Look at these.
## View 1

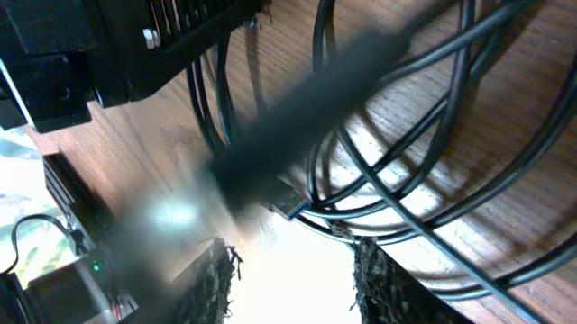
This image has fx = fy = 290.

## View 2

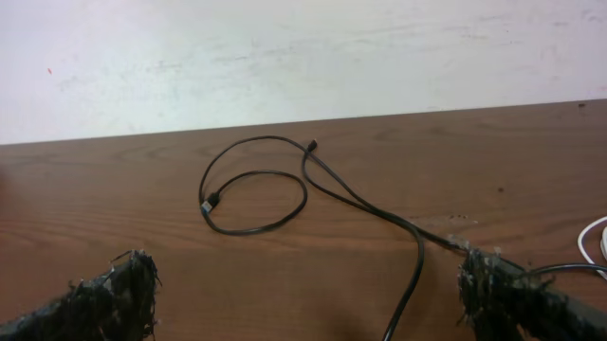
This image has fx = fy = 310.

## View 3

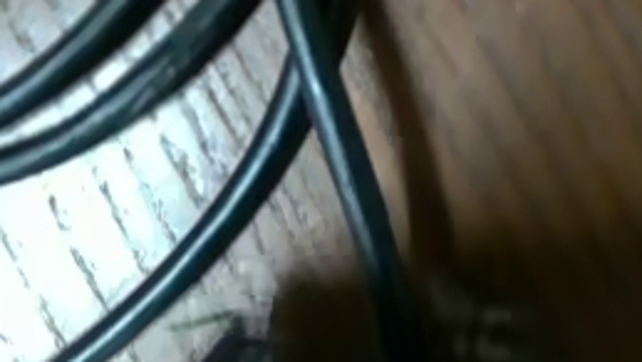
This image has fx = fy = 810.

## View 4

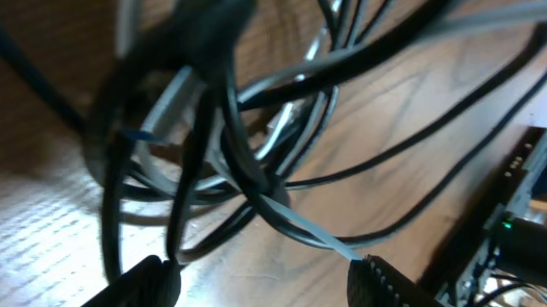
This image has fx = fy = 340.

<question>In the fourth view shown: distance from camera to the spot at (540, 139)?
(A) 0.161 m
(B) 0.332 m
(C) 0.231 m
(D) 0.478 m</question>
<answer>D</answer>
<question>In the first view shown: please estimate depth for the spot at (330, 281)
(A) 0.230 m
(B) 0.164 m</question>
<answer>B</answer>
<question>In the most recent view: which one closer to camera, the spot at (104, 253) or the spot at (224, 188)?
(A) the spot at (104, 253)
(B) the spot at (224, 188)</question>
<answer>A</answer>
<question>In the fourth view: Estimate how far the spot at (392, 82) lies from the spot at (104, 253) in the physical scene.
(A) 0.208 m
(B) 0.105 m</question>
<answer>A</answer>
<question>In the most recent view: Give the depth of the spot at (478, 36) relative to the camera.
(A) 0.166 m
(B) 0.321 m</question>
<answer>B</answer>
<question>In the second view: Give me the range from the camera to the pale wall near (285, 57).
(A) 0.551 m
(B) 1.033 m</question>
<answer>A</answer>
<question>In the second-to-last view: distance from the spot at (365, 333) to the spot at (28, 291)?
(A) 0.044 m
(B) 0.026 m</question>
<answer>A</answer>
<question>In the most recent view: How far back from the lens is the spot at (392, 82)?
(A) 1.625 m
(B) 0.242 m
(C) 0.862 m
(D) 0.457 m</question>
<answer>B</answer>
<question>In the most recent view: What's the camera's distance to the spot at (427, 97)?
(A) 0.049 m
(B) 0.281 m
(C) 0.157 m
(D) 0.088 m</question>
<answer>B</answer>
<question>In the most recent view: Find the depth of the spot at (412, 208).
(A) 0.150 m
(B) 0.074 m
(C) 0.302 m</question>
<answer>C</answer>
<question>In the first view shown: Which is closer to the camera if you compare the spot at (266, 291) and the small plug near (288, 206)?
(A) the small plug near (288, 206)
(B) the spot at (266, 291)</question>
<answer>A</answer>
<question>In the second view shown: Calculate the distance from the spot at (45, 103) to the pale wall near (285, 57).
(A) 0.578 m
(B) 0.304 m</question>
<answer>A</answer>
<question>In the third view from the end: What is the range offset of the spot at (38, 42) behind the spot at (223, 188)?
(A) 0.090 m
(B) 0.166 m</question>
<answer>B</answer>
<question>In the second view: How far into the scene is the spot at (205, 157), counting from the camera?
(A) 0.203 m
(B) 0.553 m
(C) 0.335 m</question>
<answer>B</answer>
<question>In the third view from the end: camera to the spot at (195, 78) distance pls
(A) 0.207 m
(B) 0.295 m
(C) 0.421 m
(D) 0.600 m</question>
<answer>D</answer>
